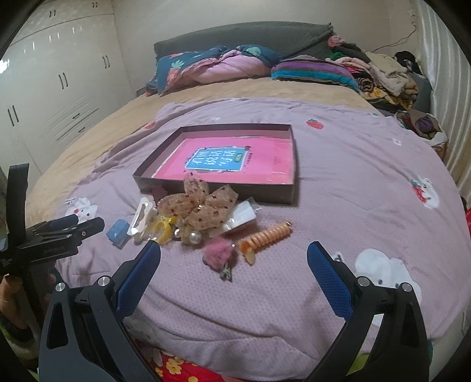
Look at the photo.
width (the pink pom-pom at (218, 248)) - 3 cm
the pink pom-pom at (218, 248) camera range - 20 cm
